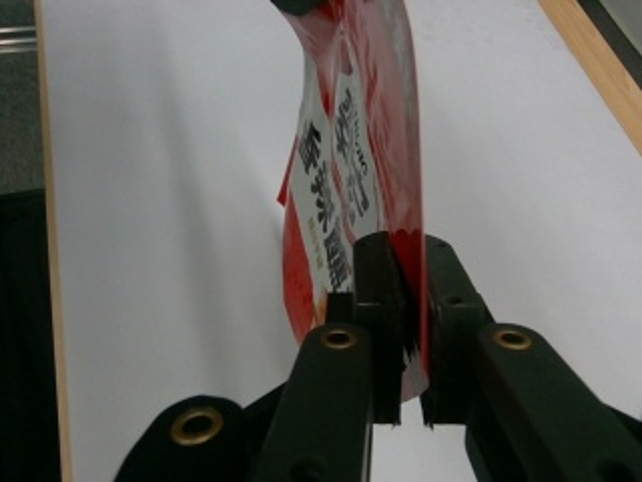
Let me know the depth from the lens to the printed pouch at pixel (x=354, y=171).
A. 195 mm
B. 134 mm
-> B. 134 mm
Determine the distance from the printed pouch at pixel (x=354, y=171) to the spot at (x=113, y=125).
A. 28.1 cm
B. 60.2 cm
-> A. 28.1 cm
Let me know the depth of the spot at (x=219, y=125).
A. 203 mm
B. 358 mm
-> B. 358 mm
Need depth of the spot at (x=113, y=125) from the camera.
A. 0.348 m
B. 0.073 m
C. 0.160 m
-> A. 0.348 m
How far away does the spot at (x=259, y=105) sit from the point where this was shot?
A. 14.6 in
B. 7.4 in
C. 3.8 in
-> A. 14.6 in
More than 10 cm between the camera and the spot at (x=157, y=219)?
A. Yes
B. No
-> A. Yes
